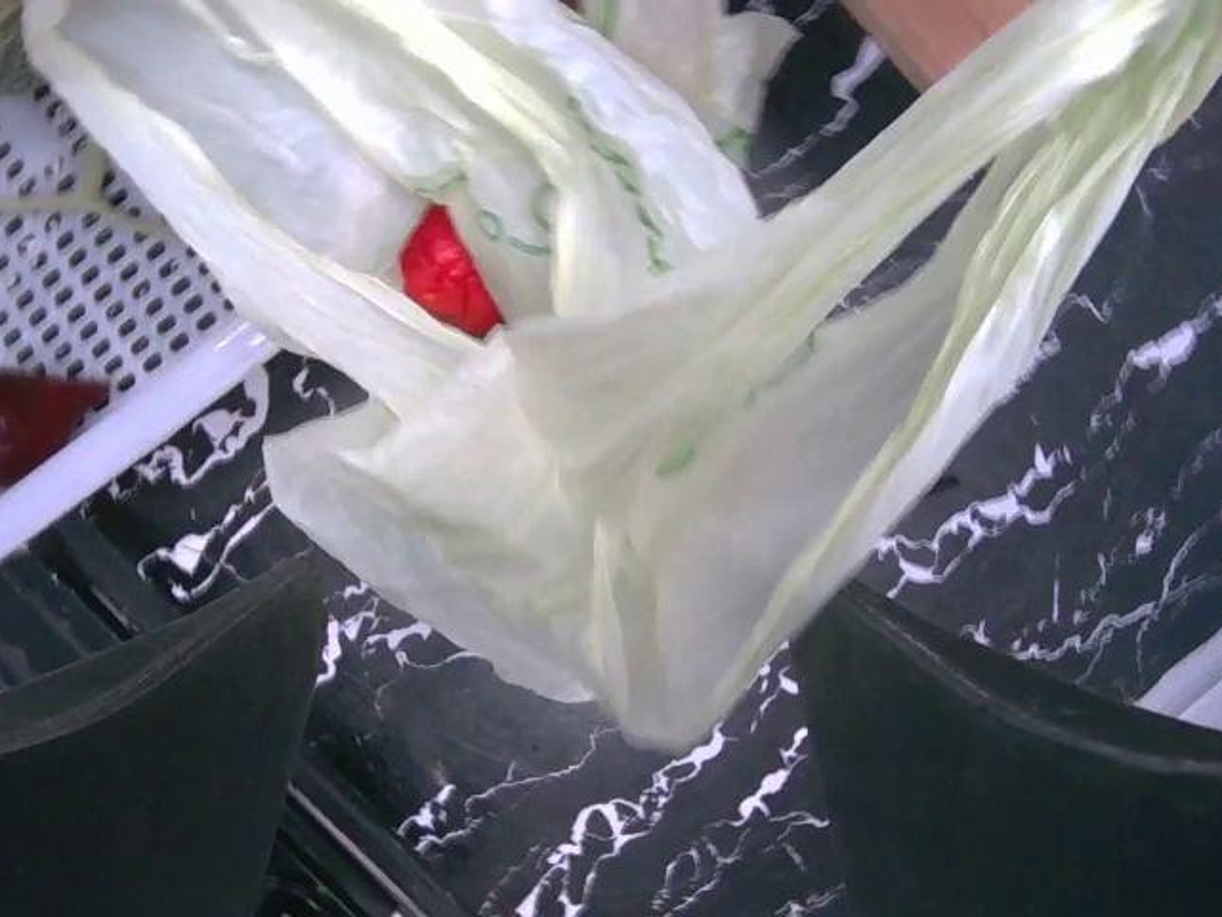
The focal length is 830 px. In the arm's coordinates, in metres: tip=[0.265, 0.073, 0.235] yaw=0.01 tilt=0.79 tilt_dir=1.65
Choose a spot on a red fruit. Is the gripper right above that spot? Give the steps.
Red fruit: at (14, 411)
Spot straight below the gripper: (586, 468)
Offset right in the image: about -0.234 m
Offset up in the image: about 0.027 m
Image right, in the arm's axes = (cos(yaw), sin(yaw)) = (cos(0.01), sin(0.01)) = (1.000, 0.010)
Image up, in the arm's axes = (-sin(yaw), cos(yaw)) = (-0.010, 1.000)
Move = offset right * image right + offset up * image up = -0.234 * (1.000, 0.010) + 0.027 * (-0.010, 1.000) = (-0.234, 0.025) m
New position = tip + move = (0.265, 0.073) + (-0.234, 0.025) = (0.031, 0.098) m
Distance to move = sqrt((-0.234)^2 + 0.025^2) = 0.235 m
Lined up (within 0.02 m)? 0.235 >= 0.02, so no
